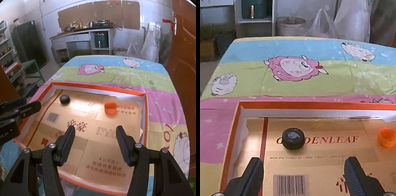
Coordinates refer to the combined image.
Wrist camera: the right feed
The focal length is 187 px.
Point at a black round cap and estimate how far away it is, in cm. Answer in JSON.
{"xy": [294, 138], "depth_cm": 23.6}
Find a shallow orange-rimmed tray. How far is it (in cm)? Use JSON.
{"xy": [328, 105], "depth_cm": 26.8}
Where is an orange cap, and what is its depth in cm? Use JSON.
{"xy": [388, 137], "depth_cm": 25.7}
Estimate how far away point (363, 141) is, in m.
0.254
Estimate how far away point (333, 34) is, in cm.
122.4
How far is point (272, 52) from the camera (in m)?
0.435
